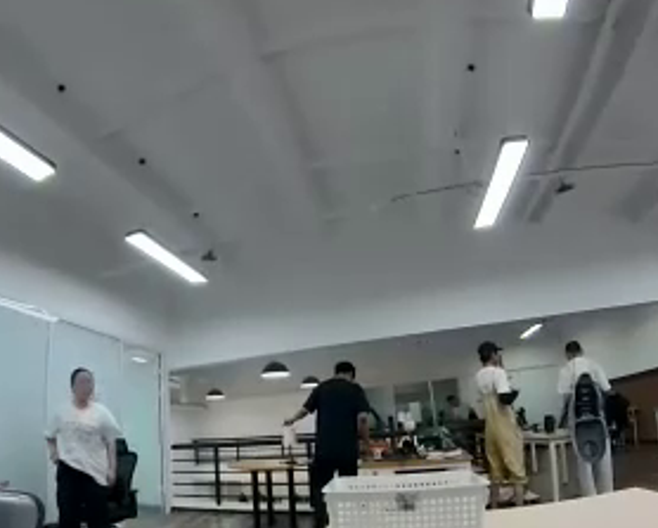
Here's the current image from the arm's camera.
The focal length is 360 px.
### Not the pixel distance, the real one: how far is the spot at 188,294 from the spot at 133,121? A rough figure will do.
291cm

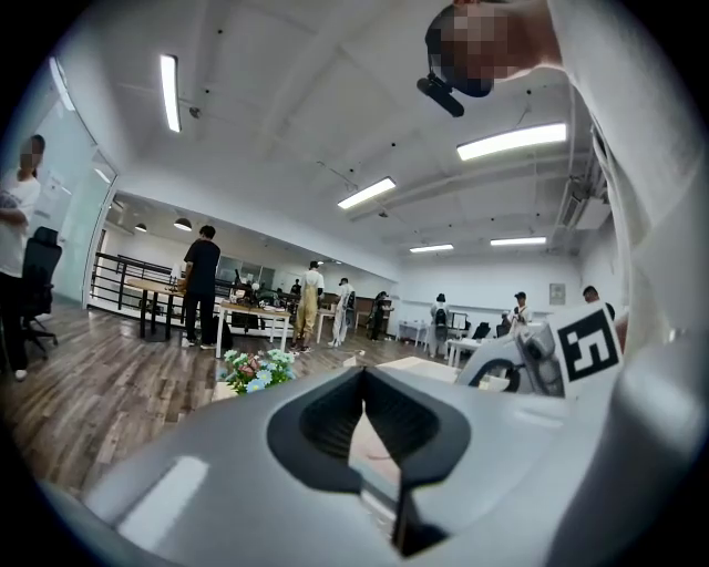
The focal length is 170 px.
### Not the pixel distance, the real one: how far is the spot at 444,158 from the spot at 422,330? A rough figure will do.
462cm

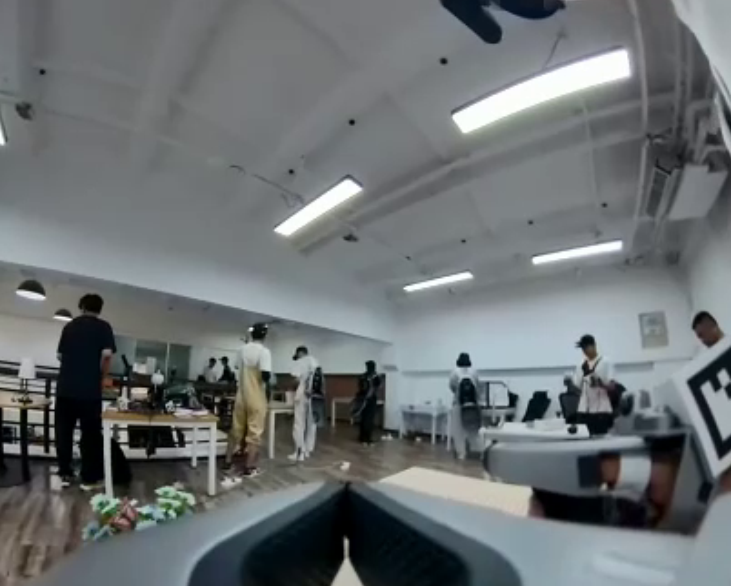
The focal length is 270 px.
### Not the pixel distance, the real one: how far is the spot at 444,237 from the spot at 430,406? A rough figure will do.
303cm

